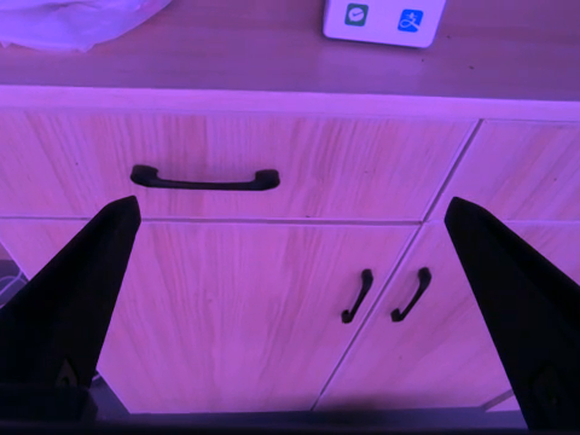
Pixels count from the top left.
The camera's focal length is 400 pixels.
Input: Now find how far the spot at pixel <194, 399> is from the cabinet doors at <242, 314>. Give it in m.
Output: Just about 0.424 metres.
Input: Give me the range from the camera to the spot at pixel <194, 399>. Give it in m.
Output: Maybe 0.845 metres.
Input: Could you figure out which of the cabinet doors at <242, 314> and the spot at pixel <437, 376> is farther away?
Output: The spot at pixel <437, 376> is the more distant one.
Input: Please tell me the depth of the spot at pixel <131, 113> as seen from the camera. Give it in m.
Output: 0.276 metres.
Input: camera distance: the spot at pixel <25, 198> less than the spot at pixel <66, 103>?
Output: No
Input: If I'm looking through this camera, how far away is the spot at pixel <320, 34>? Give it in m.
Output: Close to 0.340 metres.
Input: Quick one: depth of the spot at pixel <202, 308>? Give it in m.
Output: 0.518 metres.
